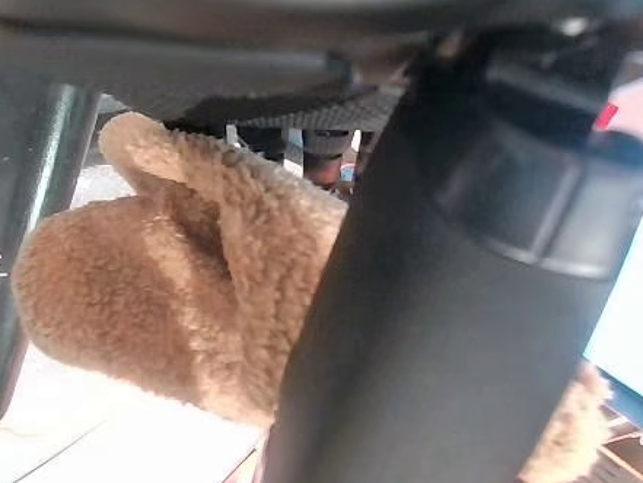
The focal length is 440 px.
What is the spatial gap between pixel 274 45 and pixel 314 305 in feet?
0.119

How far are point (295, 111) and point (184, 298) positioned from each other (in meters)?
0.043

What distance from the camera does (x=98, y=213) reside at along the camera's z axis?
9.6 cm

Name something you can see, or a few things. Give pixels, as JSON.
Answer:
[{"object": "cloth", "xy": [169, 296]}]

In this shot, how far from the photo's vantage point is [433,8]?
4.9 cm

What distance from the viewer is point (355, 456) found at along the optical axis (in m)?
0.060

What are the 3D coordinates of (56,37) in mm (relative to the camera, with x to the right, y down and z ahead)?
(-32, -25, 52)

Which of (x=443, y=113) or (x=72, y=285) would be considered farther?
(x=72, y=285)

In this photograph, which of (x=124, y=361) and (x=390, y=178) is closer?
(x=390, y=178)

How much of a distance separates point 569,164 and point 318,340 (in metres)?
0.038

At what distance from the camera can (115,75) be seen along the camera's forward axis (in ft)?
0.196

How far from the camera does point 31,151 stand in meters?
0.283

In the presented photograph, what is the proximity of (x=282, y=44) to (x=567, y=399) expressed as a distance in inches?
2.71

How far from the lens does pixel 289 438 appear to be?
0.067 meters

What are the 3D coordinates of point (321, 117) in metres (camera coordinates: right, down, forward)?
(0.000, -0.022, 0.079)

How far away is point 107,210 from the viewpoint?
0.096 m

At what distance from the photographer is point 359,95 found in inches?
2.66
